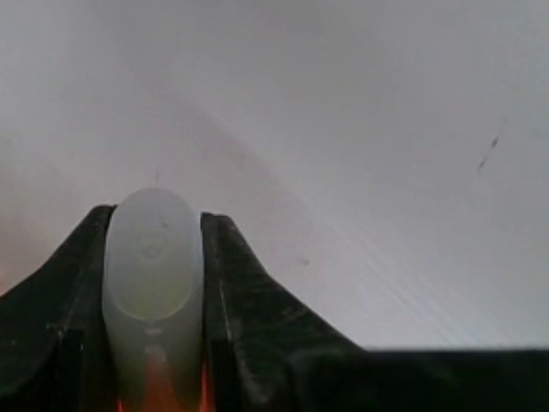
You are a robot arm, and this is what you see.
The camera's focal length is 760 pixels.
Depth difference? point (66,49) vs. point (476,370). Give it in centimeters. 24.4
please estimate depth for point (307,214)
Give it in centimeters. 29.3
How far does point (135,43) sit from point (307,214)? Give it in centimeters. 9.3
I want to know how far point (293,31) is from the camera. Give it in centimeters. 29.4
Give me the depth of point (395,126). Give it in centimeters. 30.0
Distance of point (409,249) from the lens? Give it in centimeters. 29.9
